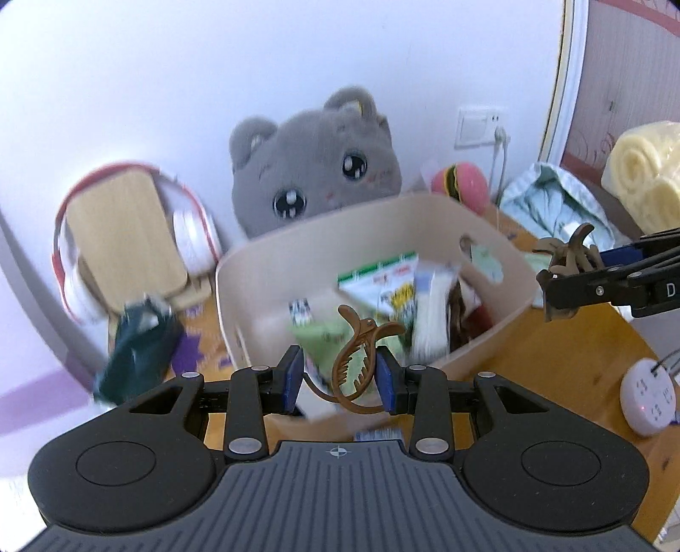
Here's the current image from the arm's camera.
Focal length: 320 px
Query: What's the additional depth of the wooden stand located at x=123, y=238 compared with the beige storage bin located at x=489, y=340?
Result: 9.8 cm
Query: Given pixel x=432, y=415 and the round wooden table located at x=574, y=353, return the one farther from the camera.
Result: The round wooden table located at x=574, y=353
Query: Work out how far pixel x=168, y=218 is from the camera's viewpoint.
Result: 37.7 cm
